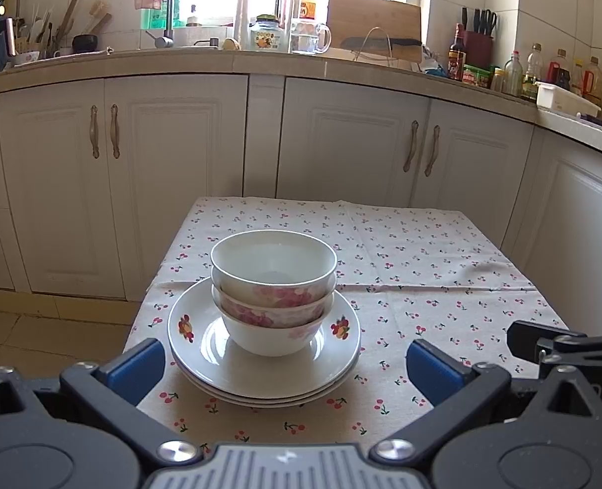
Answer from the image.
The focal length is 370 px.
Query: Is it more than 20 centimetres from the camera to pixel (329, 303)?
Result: yes
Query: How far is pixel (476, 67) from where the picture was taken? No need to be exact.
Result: approx. 118 centimetres
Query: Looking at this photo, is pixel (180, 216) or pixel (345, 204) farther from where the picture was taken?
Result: pixel (180, 216)
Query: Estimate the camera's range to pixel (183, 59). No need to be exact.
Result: approx. 74 centimetres
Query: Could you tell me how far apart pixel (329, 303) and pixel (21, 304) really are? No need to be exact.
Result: approx. 126 centimetres
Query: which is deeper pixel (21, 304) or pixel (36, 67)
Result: pixel (21, 304)
